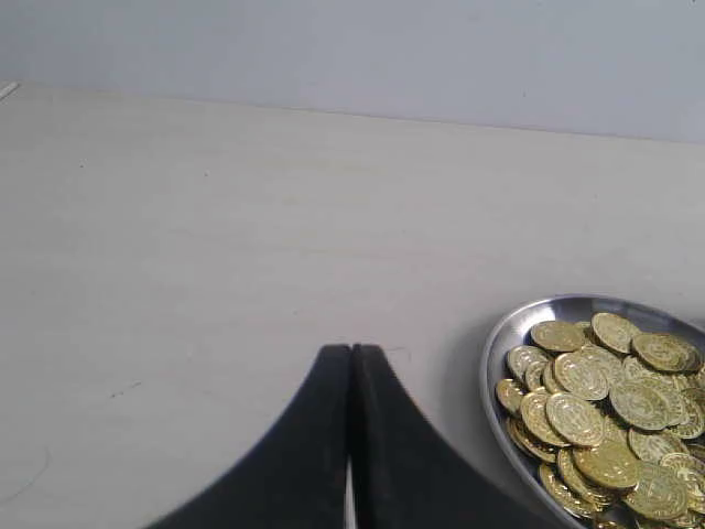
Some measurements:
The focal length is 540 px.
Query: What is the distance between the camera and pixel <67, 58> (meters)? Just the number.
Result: 0.606
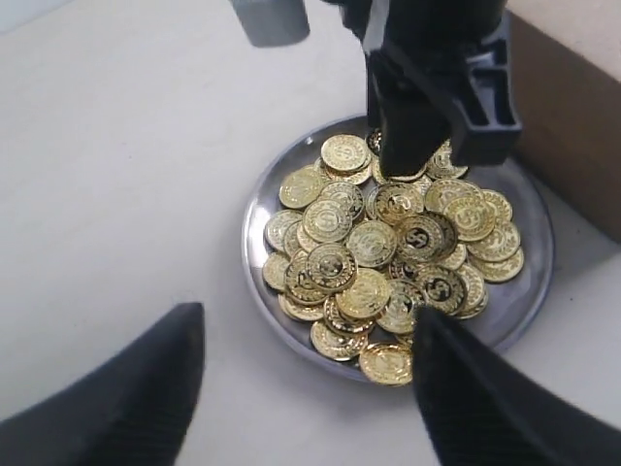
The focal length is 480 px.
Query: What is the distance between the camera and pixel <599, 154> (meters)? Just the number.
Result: 0.270
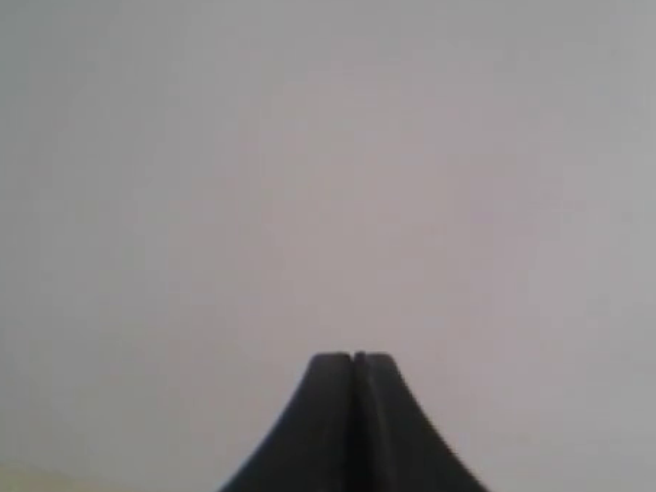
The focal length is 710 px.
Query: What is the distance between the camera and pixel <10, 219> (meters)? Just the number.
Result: 0.645
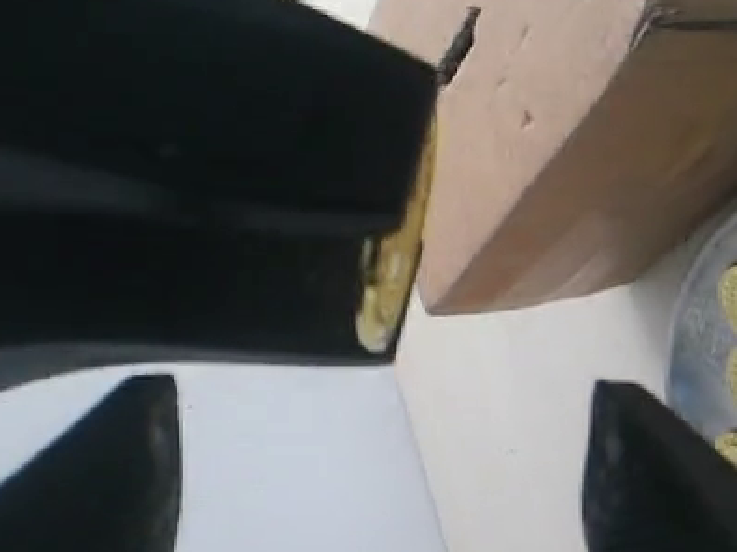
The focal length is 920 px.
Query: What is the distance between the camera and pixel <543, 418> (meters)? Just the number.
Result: 0.514
